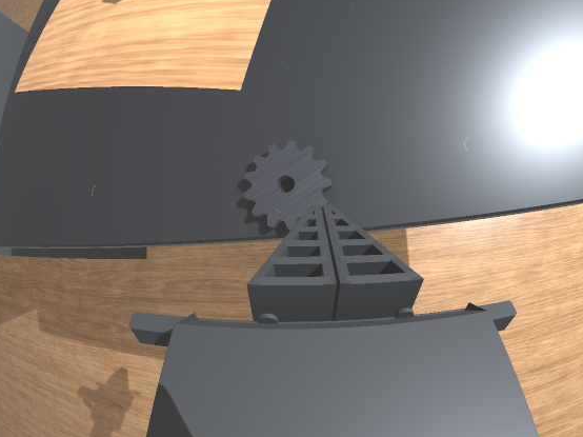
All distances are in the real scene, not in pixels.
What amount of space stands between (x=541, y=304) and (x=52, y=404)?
6.992ft

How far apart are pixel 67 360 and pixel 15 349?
54.7 cm

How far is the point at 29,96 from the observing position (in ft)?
0.959

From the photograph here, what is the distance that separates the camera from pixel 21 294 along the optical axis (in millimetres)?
1186

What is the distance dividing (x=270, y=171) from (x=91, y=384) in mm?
1414

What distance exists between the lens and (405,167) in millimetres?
192

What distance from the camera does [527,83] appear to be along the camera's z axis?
0.577 feet

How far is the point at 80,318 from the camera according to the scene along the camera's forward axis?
1077 millimetres

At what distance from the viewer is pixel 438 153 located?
188 mm

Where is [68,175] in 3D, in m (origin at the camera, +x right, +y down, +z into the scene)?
(-0.218, -0.038, 0.254)

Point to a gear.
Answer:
[283,170]

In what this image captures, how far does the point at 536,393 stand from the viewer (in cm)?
70.7

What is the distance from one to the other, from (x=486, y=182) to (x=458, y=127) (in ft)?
0.136

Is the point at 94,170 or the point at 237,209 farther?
the point at 94,170

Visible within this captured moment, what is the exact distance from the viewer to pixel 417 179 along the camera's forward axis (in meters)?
0.189

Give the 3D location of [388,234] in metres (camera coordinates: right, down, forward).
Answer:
(0.276, 0.047, 0.870)
